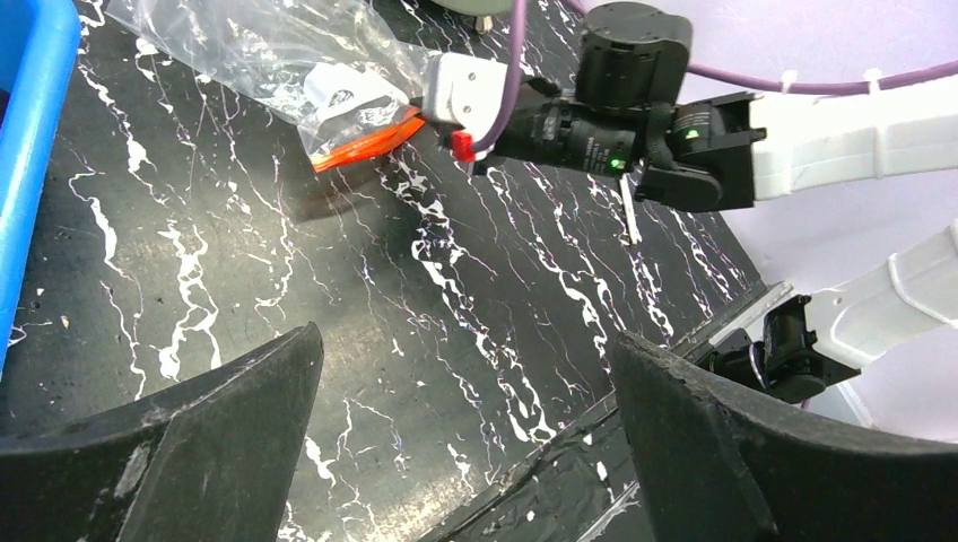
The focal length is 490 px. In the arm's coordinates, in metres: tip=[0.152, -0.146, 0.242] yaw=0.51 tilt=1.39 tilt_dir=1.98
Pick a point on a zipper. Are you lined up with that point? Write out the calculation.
Zipper: pixel (364, 142)
Going straight down, the gripper lands at: (293, 442)
Offset right in the image ≈ 0.007 m
Offset up in the image ≈ 0.236 m
Image right, in the arm's axes = (cos(yaw), sin(yaw)) = (cos(0.51), sin(0.51)) = (0.873, 0.488)
Image up, in the arm's axes = (-sin(yaw), cos(yaw)) = (-0.488, 0.873)
Move = offset right * image right + offset up * image up = 0.007 * (0.873, 0.488) + 0.236 * (-0.488, 0.873) = (-0.109, 0.209) m
Target = tip + move = (0.152, -0.146) + (-0.109, 0.209) = (0.043, 0.063) m
Length of the move = sqrt((-0.109)^2 + 0.209^2) = 0.236 m
Lined up (within 0.02 m)? 0.236 >= 0.02, so no
